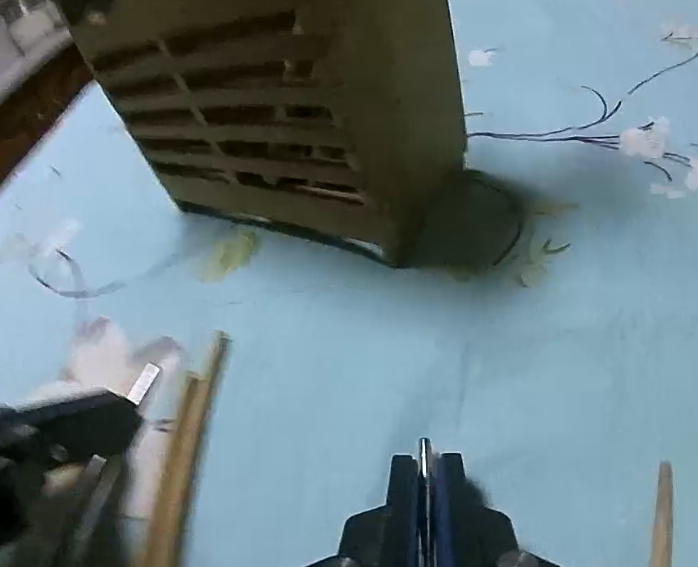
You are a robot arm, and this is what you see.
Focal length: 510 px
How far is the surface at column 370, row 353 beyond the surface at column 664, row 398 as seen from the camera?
0.043 m.
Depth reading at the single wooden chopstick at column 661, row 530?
0.094 m.
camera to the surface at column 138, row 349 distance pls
0.197 m.
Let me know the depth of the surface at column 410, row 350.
0.155 m.
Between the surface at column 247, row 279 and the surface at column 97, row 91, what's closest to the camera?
The surface at column 247, row 279.
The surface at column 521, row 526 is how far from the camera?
0.109 m.
